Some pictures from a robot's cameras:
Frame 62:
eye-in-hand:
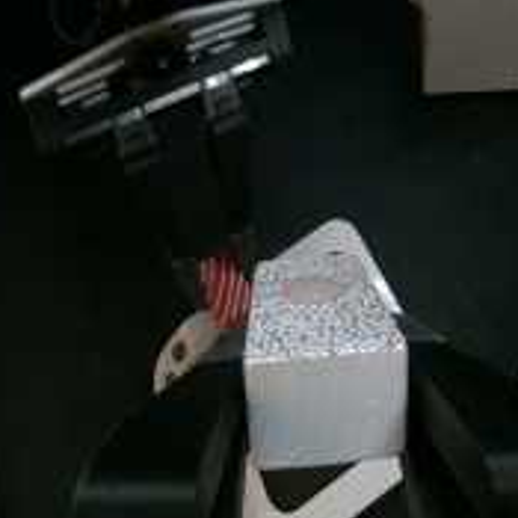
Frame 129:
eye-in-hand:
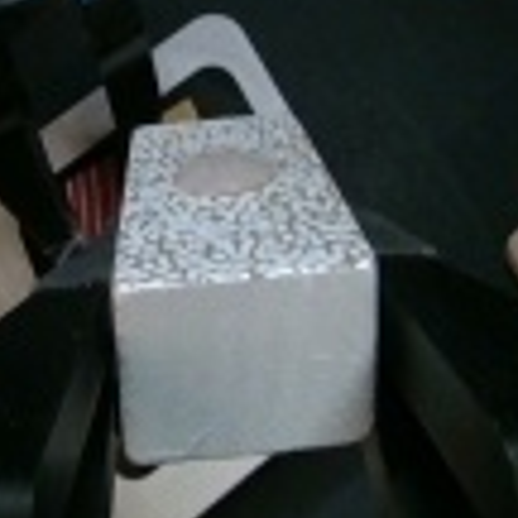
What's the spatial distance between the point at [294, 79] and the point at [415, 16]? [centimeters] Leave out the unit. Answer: 6.5
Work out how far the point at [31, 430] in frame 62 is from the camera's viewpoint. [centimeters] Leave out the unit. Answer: 38.6
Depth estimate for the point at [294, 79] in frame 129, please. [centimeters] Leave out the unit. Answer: 37.2
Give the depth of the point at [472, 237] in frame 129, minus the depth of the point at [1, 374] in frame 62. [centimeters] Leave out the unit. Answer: -7.0
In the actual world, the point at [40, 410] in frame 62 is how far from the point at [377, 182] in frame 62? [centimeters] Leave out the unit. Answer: 31.5
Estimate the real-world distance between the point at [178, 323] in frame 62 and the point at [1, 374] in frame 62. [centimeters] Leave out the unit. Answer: 16.2
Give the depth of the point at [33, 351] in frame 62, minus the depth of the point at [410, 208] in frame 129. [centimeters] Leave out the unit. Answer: 6.5
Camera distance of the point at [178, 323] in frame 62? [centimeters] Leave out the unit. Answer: 39.3
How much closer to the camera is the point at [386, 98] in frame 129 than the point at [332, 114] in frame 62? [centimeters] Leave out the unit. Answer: 6.9
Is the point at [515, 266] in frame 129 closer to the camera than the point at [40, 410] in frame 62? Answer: yes
